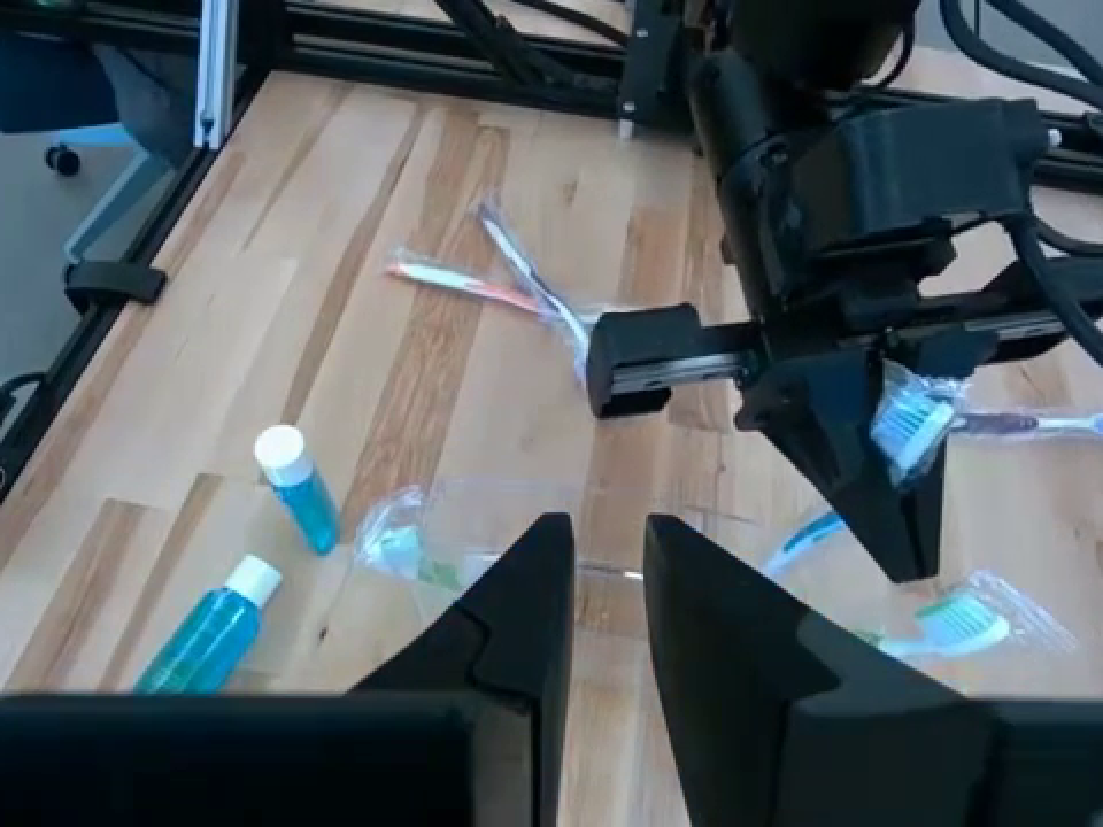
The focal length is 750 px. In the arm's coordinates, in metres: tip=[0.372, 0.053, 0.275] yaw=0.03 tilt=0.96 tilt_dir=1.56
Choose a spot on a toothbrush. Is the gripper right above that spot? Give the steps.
Toothbrush: pixel (975, 423)
Going straight down, the gripper lands at: (527, 802)
Offset right in the image ≈ 0.280 m
Offset up in the image ≈ 0.215 m
Image right, in the arm's axes = (cos(yaw), sin(yaw)) = (cos(0.03), sin(0.03)) = (1.000, 0.030)
Image up, in the arm's axes = (-sin(yaw), cos(yaw)) = (-0.030, 1.000)
Move = offset right · image right + offset up · image up = 0.280 · (1.000, 0.030) + 0.215 · (-0.030, 1.000) = (0.274, 0.223) m
Target = tip + move = (0.372, 0.053) + (0.274, 0.223) = (0.646, 0.276) m
Distance to move = √(0.274² + 0.223²) = 0.353 m
Lined up (within 0.02 m)? 0.353 ≥ 0.02, so no
